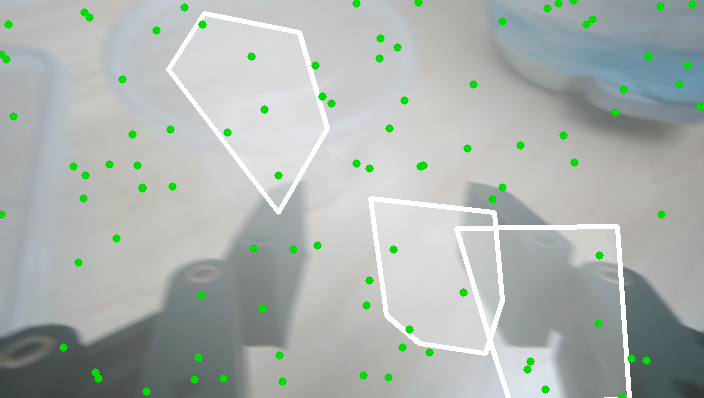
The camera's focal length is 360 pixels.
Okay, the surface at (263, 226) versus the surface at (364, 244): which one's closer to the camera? The surface at (263, 226).
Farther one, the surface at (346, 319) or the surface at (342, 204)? The surface at (342, 204).
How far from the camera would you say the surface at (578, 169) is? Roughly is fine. 21 cm.
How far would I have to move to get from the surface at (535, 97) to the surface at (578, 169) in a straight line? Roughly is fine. 6 cm.
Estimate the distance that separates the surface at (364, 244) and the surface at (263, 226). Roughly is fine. 9 cm.
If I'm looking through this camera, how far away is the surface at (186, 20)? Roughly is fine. 16 cm.
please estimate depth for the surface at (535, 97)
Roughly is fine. 24 cm.
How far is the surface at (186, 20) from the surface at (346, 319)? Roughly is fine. 15 cm.
